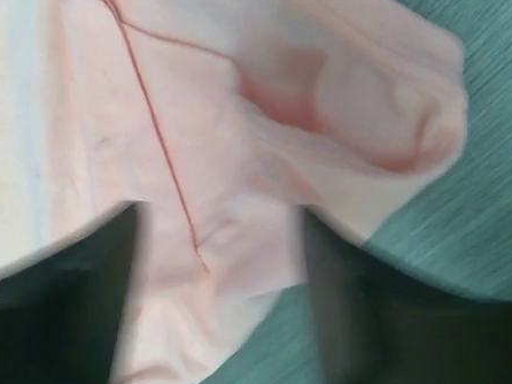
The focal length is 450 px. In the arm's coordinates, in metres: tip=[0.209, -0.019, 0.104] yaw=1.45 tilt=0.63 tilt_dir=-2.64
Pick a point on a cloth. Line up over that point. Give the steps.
Cloth: pixel (100, 45)
Spot straight below the gripper: (291, 132)
Offset right in the picture ≈ -0.113 m
Offset up in the picture ≈ 0.037 m
Picture right, in the arm's axes = (cos(yaw), sin(yaw)) = (cos(1.45), sin(1.45)) = (0.121, 0.993)
Picture up, in the arm's axes = (-sin(yaw), cos(yaw)) = (-0.993, 0.121)
Move = offset right × picture right + offset up × picture up = -0.113 × (0.121, 0.993) + 0.037 × (-0.993, 0.121) = (-0.050, -0.108) m
Target = tip + move = (0.209, -0.019) + (-0.050, -0.108) = (0.159, -0.127) m
Length of the move = √((-0.050)² + (-0.108)²) = 0.119 m
Lined up before the move (within 0.02 m)? 0.119 ≥ 0.02, so no
